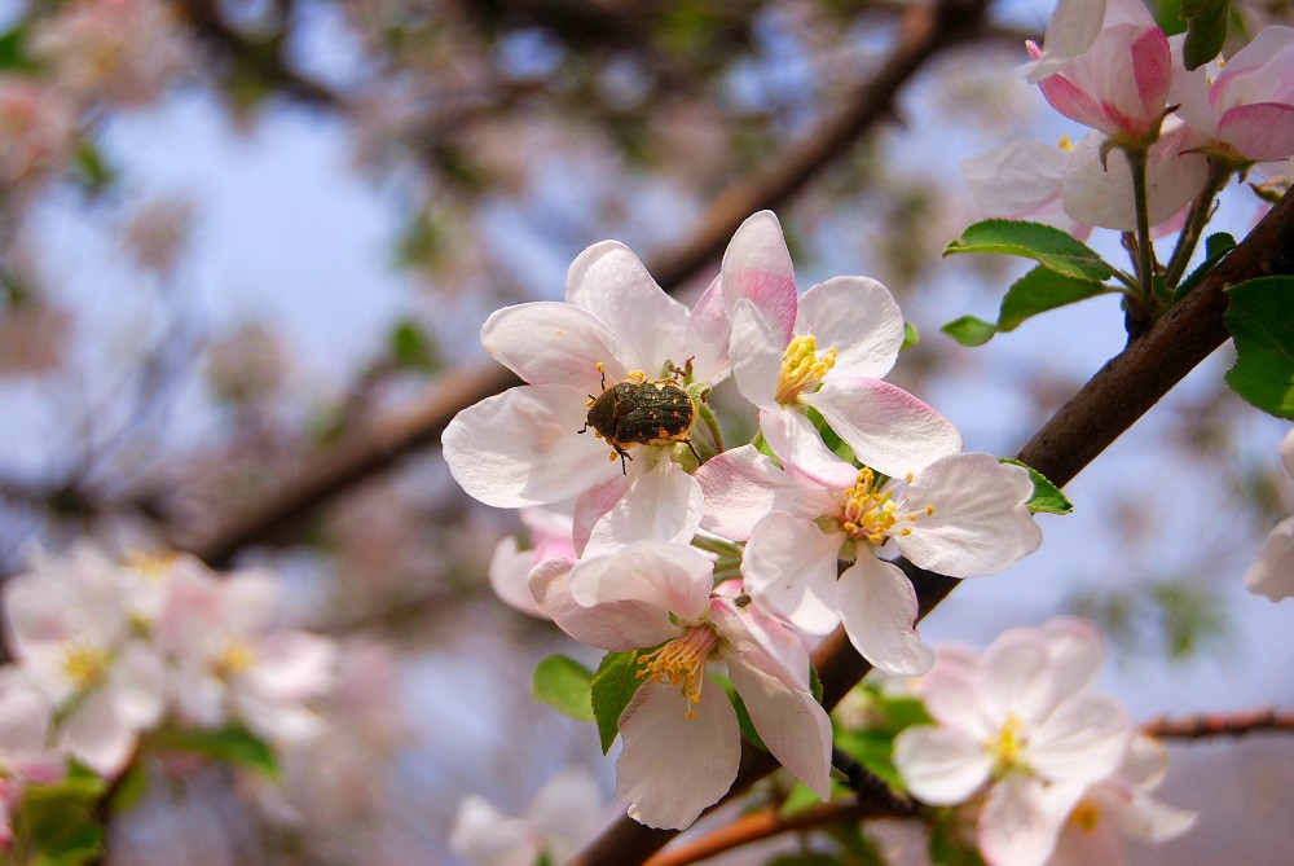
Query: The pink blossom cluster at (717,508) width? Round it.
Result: About 7 cm, judging by the image.
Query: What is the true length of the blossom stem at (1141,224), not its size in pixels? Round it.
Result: It's about 2 cm long.
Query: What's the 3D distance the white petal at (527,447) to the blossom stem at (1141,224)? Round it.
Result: Roughly 9 cm in a straight line.
